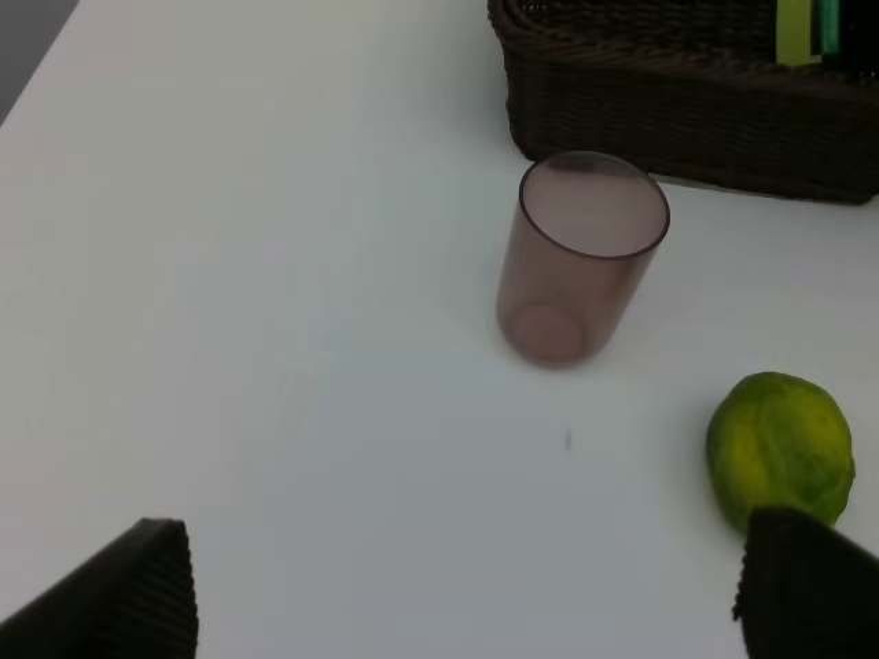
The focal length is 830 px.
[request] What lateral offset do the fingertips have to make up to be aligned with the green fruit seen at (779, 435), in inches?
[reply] 5.6 inches right
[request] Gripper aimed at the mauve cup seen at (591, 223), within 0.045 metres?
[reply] no
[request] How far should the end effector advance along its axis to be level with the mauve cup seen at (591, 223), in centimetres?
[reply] 29.2 centimetres
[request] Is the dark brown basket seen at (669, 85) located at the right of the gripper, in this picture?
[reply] yes
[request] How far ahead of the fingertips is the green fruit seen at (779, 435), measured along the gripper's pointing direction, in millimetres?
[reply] 213 millimetres
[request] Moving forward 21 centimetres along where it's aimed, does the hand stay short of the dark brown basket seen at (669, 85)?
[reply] yes
